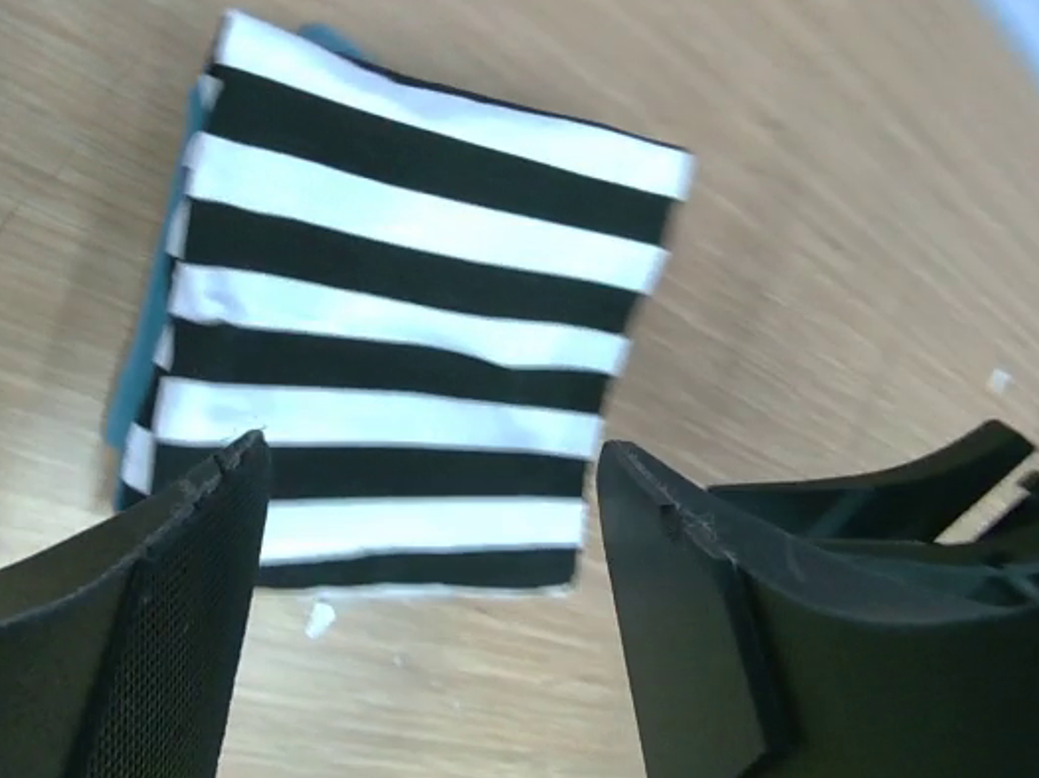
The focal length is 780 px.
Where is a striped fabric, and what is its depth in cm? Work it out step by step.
Location: (412, 262)
Edges: (313, 585), (456, 93)
Span in pixels = sqrt((456 - 313)^2 + (585 - 93)^2) = 512 px
True span ≈ 17.0 cm
Depth = focal length * true span / span in pixels = 780 * 17.0 / 512 = 25.9 cm
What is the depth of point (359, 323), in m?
0.260
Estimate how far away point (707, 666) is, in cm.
9.1
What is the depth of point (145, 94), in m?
0.264
